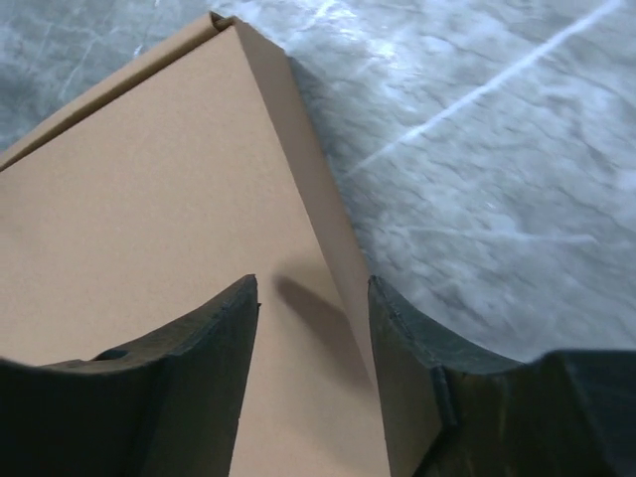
The z-distance from the camera to the spot at (385, 271) is 21cm.
From the camera's viewpoint, the farther of the spot at (118, 311) and the spot at (214, 423) is the spot at (118, 311).
The range from the camera to the spot at (176, 153) is 16cm.
The camera is separated from the spot at (198, 88) by 15cm.
